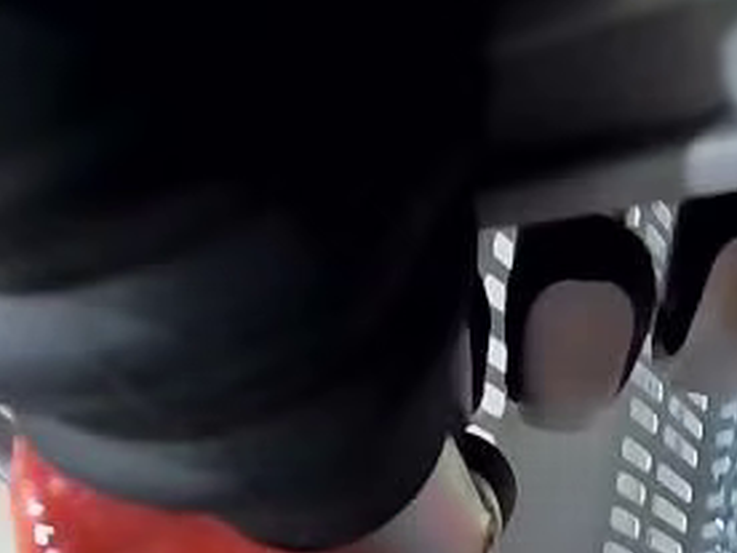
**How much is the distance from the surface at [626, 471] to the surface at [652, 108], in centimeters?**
about 26.6 cm

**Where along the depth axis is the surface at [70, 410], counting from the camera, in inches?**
about 2.5 in

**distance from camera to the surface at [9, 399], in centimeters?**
about 6.4 cm

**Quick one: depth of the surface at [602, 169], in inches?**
about 2.8 in

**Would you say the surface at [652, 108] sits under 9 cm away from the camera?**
yep

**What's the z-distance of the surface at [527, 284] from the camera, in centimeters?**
about 10.2 cm

